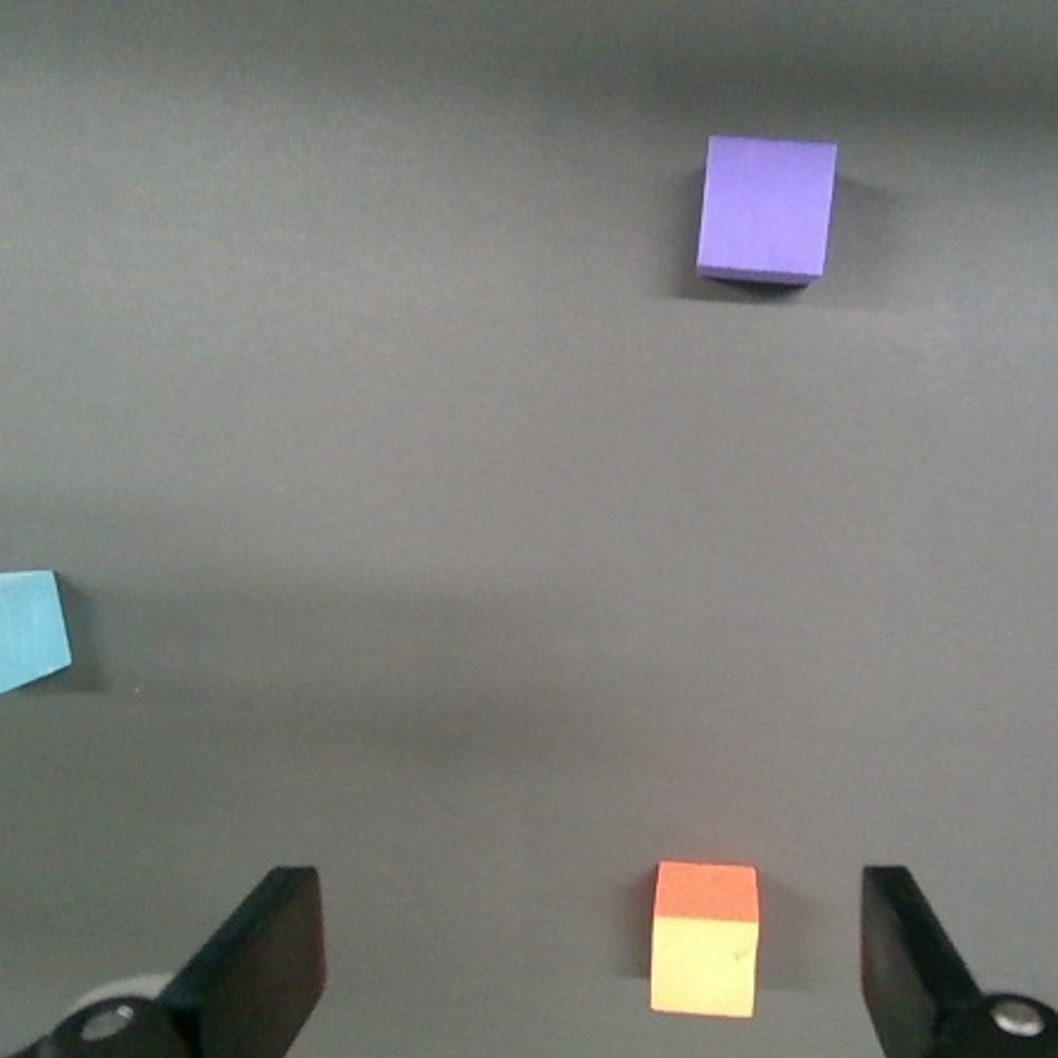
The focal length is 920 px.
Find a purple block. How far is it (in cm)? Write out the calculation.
Position in the image: (766, 196)
Edge pixels: (761, 282), (772, 140)
Apparent span = sqrt((772 - 761)**2 + (282 - 140)**2) = 142 px
Real span ~ 6.5 cm
Distance from the camera = focal length * real span / apparent span = 920 * 6.5 / 142 = 42.1 cm
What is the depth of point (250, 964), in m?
0.125
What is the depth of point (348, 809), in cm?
59.3
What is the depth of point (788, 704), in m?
0.553
